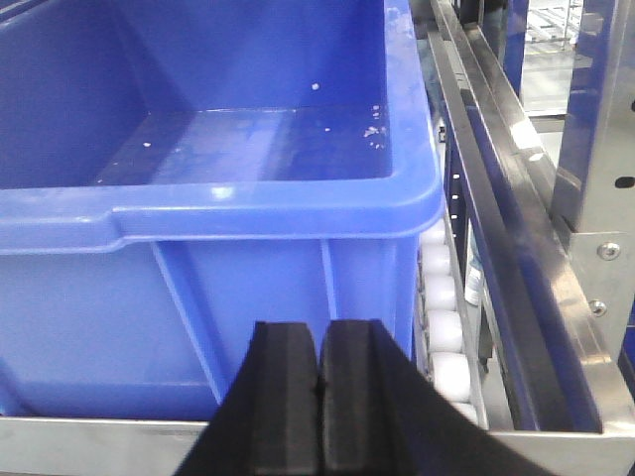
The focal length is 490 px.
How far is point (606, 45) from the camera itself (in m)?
0.28

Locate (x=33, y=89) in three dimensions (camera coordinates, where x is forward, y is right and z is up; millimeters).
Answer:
(447, -255, 119)

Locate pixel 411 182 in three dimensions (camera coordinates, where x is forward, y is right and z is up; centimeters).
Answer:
(17.2, 3.3, 1.4)

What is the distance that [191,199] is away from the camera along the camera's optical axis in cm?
17.6

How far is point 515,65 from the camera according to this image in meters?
0.86

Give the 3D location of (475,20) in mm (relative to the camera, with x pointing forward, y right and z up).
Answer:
(872, 282, 356)

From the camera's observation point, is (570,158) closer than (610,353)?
Yes

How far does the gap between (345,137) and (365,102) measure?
89mm

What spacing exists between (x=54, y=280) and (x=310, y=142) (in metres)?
0.38

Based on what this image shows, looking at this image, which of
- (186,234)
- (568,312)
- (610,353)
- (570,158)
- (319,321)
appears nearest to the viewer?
(186,234)

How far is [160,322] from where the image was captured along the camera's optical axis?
9.14 inches

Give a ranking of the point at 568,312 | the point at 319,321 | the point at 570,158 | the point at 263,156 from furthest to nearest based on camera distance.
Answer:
the point at 263,156 > the point at 570,158 > the point at 568,312 > the point at 319,321

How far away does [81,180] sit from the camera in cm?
51.2

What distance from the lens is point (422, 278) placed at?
444 mm

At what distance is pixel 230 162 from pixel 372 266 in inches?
14.86

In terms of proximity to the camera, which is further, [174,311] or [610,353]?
[610,353]

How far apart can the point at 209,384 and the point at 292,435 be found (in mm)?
188

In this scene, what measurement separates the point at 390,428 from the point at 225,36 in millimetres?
583

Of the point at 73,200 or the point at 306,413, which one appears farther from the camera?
the point at 73,200

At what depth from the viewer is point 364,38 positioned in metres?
0.58

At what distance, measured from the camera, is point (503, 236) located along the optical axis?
39.3 cm

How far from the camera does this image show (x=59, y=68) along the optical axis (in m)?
0.48

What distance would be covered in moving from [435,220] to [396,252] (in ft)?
0.08
